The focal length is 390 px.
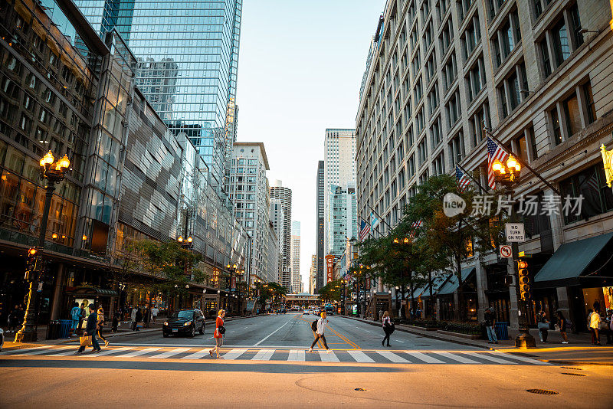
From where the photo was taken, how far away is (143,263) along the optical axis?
129ft

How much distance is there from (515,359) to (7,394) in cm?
1582

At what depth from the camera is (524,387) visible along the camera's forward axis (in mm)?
9562

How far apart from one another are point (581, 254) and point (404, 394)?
702 inches

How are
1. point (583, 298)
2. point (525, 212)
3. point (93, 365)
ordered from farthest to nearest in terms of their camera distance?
point (525, 212) > point (583, 298) > point (93, 365)

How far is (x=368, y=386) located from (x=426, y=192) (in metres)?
24.8

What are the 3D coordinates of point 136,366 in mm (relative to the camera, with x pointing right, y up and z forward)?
(-5281, -5043, 12234)

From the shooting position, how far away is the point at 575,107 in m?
23.8

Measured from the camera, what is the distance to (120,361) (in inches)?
531

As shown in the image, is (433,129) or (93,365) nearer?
(93,365)

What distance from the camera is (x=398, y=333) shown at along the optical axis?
31.0m

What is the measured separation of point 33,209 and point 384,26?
223 feet

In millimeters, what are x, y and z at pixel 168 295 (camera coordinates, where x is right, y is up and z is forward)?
(-13906, -9129, 39531)

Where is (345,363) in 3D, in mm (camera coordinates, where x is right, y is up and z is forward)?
(1363, -5491, 13578)

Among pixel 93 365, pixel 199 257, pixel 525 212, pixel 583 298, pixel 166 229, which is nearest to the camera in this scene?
pixel 93 365

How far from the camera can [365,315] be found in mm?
69312

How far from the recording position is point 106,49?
39.8 meters

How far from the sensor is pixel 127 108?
4362 centimetres

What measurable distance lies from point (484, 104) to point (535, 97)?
925 cm

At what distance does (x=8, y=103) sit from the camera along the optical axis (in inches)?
1078

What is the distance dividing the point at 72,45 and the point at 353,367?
37.7 m

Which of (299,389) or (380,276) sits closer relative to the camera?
(299,389)
